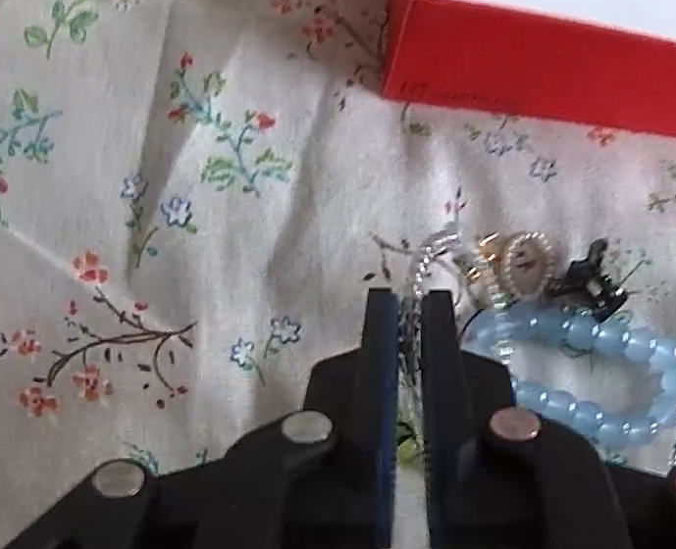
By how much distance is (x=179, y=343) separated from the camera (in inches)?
6.80

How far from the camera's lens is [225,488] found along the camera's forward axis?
74 millimetres

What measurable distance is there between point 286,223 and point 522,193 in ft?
0.258

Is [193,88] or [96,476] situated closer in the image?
[96,476]

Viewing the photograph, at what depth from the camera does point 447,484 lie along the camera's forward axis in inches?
2.98

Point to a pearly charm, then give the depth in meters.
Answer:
[525,268], 0.190 meters

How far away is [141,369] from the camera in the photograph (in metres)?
0.170

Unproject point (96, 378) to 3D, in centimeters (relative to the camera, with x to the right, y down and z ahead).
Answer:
(-7.1, 3.3, 16.7)

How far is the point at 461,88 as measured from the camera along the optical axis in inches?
7.38

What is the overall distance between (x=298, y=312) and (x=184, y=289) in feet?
0.112

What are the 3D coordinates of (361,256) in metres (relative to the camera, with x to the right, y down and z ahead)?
(0.007, -0.006, 0.184)

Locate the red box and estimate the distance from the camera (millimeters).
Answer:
(587, 91), 182 millimeters

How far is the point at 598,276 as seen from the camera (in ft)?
0.587

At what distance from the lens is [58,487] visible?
157mm

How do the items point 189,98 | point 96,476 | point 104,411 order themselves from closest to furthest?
point 96,476, point 104,411, point 189,98

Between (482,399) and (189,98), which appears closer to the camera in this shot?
(482,399)

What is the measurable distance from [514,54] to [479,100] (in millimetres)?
29

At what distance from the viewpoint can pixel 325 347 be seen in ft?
0.588

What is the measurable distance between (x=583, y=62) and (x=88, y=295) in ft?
0.547
